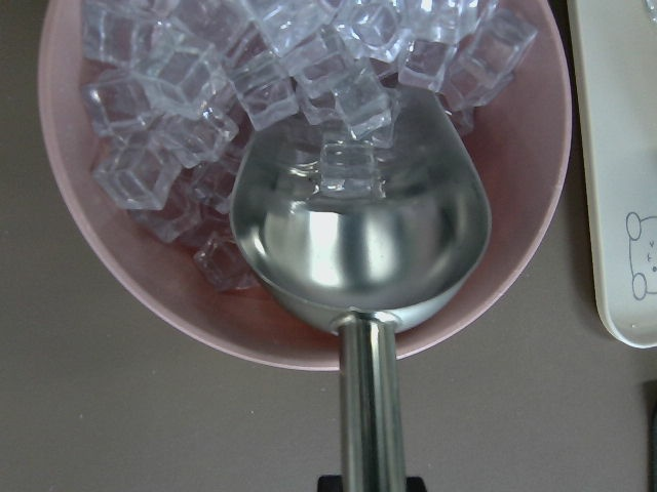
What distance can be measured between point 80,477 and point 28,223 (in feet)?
0.430

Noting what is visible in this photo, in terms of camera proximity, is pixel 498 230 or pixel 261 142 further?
pixel 498 230

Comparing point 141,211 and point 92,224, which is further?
point 141,211

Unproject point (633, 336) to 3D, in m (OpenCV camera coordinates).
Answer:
(0.200, 0.061, 0.311)

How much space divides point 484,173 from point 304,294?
13.6 centimetres

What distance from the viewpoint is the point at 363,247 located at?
5.35 inches

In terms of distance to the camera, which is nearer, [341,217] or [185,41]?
[341,217]

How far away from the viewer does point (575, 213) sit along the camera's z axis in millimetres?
309

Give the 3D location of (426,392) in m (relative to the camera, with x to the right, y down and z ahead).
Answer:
(0.058, 0.089, 0.287)

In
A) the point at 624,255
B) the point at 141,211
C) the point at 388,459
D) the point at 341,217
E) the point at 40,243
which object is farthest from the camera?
the point at 624,255

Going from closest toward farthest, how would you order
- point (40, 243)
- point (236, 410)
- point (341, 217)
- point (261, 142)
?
point (341, 217), point (261, 142), point (40, 243), point (236, 410)

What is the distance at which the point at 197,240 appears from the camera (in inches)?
8.41

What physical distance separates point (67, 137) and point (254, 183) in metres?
0.065

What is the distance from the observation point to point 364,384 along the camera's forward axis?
0.112m

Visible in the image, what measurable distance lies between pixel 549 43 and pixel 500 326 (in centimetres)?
17.0

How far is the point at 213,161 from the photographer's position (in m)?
0.201

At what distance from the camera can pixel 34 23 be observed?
0.231m

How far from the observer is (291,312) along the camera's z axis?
140 mm

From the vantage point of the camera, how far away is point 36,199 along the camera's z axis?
0.233 m

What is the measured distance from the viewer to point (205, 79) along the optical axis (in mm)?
182

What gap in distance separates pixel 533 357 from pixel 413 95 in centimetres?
20.1

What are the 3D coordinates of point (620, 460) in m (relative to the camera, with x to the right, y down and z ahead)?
(0.199, 0.148, 0.323)

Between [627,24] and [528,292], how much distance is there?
0.632 ft
